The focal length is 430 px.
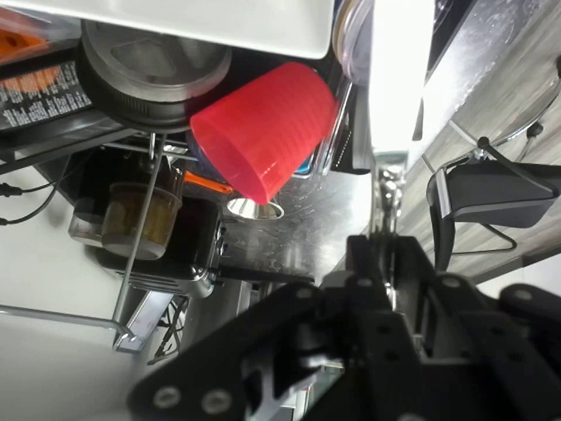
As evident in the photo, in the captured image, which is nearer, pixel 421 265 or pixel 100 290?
pixel 421 265

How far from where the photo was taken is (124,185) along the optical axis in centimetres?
69.8

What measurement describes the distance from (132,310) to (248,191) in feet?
3.540

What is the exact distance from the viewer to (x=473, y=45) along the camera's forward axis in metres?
0.460

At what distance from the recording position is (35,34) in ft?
1.189

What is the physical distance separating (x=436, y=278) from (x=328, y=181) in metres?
0.703

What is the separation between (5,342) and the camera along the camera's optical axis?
2.307 ft

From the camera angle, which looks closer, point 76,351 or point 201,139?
point 201,139

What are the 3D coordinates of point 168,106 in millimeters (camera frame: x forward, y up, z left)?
(289, 69, 73)

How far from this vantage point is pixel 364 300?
117 millimetres

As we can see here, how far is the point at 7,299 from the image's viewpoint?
26.90 inches

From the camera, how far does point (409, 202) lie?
9.463 ft

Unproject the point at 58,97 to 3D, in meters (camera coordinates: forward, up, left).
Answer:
(0.360, 0.091, 0.178)

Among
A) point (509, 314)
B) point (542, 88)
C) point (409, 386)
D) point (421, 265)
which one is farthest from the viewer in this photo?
point (542, 88)

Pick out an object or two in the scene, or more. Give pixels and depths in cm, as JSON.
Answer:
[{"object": "knife", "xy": [399, 76], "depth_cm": 13.6}]

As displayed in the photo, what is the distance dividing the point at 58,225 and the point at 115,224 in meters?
0.188

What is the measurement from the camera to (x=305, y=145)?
29.5cm

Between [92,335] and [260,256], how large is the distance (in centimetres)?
56.3
